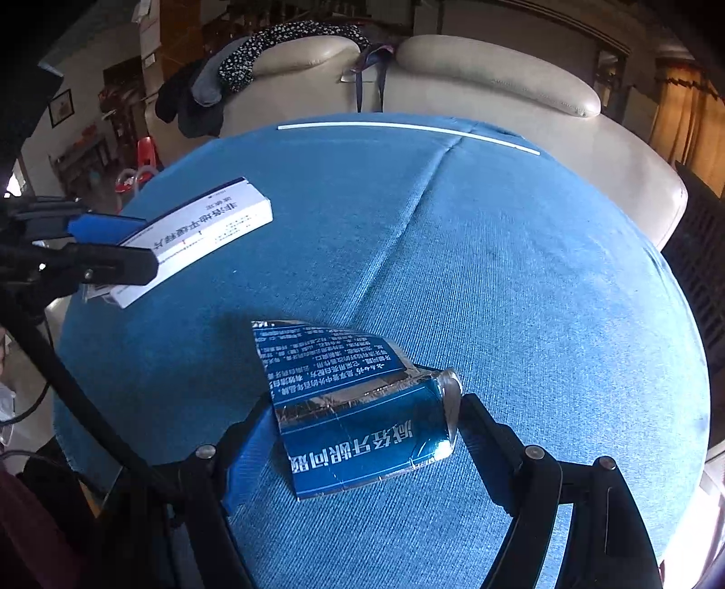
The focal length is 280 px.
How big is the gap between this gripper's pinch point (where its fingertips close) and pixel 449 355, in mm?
52

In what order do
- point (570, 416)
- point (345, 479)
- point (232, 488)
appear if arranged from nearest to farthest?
point (232, 488), point (345, 479), point (570, 416)

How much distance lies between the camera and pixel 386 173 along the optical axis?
0.293 metres

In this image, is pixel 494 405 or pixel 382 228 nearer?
pixel 494 405

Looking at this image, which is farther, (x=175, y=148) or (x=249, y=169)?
(x=175, y=148)

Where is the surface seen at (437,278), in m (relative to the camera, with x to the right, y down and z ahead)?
(0.048, -0.028, 0.187)

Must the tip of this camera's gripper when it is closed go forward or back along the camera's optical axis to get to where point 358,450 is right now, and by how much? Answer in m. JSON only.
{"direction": "back", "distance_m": 0.025}

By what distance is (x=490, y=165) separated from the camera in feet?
1.142

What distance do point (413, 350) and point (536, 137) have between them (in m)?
0.680

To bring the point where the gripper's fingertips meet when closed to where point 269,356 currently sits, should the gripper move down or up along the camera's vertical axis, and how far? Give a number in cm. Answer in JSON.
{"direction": "up", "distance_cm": 2.0}

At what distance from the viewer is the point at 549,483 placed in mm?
55

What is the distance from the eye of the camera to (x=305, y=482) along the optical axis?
0.328 ft

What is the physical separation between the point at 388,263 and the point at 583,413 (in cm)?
16.8

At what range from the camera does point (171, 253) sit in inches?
4.54

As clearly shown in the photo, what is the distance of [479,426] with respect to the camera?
0.291 feet

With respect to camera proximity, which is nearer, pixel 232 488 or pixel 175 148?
pixel 232 488

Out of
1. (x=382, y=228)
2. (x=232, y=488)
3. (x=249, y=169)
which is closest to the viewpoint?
(x=232, y=488)

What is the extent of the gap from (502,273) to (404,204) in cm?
11.4

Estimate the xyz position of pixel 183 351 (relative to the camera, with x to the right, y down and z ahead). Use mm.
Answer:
(-112, 20, 143)

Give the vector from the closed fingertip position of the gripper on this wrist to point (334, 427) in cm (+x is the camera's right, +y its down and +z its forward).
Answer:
(-1.4, 0.6, -2.6)

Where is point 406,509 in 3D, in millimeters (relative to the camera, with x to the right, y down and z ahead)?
(17, 84, 101)

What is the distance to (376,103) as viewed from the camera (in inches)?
23.63

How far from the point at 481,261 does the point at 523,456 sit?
0.540ft

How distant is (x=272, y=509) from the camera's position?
98 millimetres

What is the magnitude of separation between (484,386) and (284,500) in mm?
116

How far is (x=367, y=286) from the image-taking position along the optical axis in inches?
7.08

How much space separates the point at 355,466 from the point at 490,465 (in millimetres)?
54
